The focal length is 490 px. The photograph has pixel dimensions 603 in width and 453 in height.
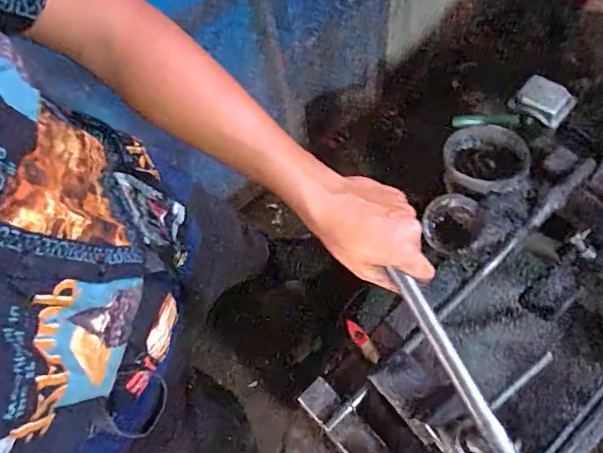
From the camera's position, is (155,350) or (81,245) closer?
(81,245)

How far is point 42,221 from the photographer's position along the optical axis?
0.984 feet

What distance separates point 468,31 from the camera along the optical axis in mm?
1418

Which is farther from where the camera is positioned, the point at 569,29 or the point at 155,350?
the point at 569,29

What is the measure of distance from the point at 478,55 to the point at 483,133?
771mm

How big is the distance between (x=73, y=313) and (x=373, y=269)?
0.823ft

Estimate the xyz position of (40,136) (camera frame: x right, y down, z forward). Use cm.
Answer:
(-16.1, -5.5, 31.0)

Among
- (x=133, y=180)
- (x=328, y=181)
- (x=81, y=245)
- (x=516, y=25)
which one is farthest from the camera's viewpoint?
(x=516, y=25)

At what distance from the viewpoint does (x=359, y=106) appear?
57.15 inches

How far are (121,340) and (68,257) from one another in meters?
0.117

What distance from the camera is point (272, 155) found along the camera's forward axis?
421mm

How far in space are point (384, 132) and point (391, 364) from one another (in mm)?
1023

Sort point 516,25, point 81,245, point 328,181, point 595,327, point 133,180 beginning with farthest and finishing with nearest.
point 516,25, point 595,327, point 133,180, point 328,181, point 81,245

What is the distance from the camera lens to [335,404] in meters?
0.606

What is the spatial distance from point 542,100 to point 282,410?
3.064ft

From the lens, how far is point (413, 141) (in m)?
1.497

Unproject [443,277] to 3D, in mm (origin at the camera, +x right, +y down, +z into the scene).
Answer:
(219, 78, 753)

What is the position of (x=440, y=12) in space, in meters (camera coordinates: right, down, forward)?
(0.395, -0.607, 1.390)

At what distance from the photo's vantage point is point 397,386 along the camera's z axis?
0.577 metres

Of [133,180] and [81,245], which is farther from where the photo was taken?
[133,180]

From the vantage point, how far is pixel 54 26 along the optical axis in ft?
1.183

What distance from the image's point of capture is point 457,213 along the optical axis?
735 millimetres

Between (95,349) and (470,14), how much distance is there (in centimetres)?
138.0
